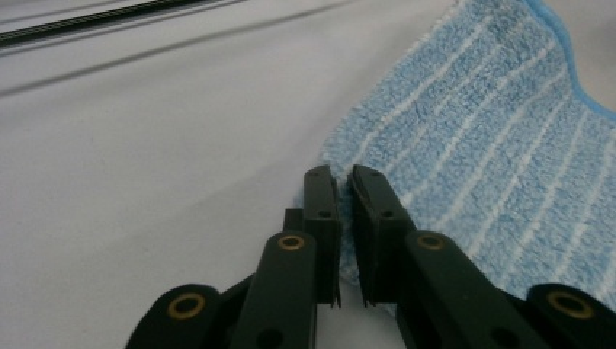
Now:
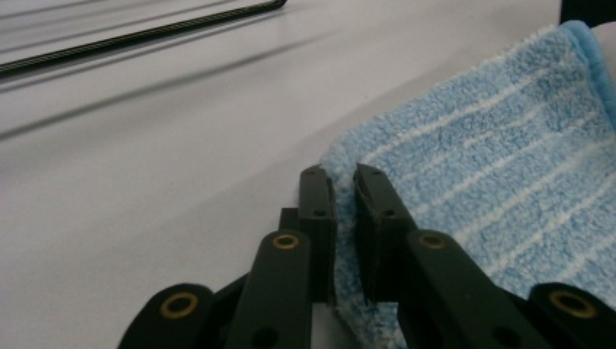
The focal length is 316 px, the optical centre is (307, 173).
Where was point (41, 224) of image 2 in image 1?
[154, 122]
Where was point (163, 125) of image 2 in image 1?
[236, 59]
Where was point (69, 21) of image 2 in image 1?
out of view
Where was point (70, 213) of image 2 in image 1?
[173, 115]
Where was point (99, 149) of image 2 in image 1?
[190, 73]
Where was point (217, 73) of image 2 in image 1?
[275, 24]
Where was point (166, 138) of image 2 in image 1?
[239, 69]
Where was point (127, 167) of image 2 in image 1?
[212, 87]
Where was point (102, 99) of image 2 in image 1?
[188, 38]
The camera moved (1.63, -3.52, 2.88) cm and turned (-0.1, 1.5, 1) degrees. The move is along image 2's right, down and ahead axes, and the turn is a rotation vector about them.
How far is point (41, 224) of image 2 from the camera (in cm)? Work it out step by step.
Same point in image 1: (154, 122)
Lens distortion: small
Corrected for the turn = (154, 122) rotated by (0.1, -1.5, -1) degrees = (143, 124)
Shift in x = 143 - 41 = 102 px
Pixels from centre = 143 - 307 = -164 px
Depth = (focal length * move right - pixels from centre * move ahead) / shift = (316 * 1.63 - (-164) * 2.88) / 102 = (515.08 - (-472.32)) / 102 = 987.4 / 102 = 9.7 cm
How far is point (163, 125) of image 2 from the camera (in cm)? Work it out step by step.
Same point in image 1: (236, 59)
Lens distortion: small
Corrected for the turn = (236, 59) rotated by (0.1, -1.5, -1) degrees = (225, 59)
Shift in y = 59 - 125 = -66 px
Pixels from centre = 59 - 173 = -114 px
Depth = (focal length * move down - pixels from centre * move ahead) / shift = (316 * (-3.52) - (-114) * 2.88) / (-66) = (-1112.32 - (-328.32)) / (-66) = -784 / (-66) = 11.9 cm
